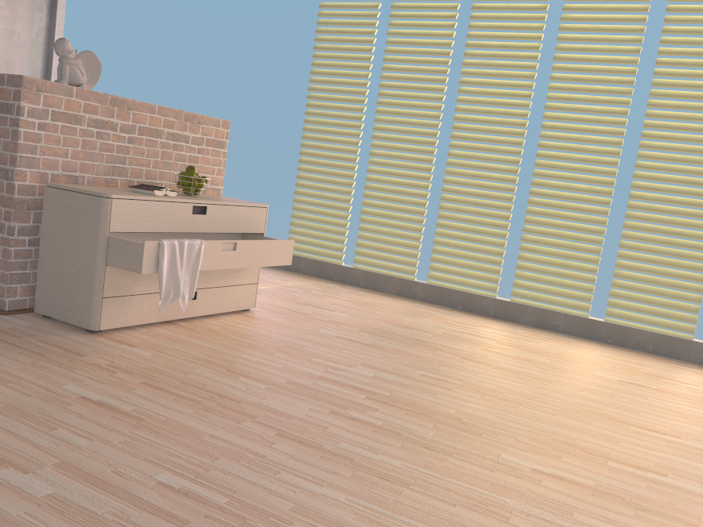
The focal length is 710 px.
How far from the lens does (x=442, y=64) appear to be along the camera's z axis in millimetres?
5218

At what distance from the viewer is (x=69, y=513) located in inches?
61.8

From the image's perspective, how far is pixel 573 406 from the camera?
3.06 meters

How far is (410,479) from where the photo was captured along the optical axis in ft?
6.70

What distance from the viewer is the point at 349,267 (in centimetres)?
562

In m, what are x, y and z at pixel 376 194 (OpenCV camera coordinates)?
(0.19, -0.53, 5.53)

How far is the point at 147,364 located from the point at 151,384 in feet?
0.81

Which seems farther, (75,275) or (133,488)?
(75,275)

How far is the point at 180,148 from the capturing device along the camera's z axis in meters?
3.96

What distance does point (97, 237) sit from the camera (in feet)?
9.91

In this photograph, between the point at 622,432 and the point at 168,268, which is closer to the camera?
the point at 622,432

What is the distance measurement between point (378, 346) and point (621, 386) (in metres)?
1.22

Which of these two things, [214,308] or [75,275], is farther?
[214,308]

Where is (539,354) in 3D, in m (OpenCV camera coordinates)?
(1.06, 0.51, 4.05)

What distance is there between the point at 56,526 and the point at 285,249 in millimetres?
2443

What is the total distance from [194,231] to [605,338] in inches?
110

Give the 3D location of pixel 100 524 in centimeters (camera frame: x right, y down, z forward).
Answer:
(-55, 57, 154)

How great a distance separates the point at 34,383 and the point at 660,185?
383cm

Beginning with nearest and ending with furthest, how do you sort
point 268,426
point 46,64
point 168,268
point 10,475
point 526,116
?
1. point 10,475
2. point 268,426
3. point 168,268
4. point 526,116
5. point 46,64

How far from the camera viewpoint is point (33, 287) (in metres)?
3.29

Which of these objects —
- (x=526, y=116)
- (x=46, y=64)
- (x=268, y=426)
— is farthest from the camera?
(x=46, y=64)

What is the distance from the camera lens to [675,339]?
4.50 m

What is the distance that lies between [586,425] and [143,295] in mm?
2000
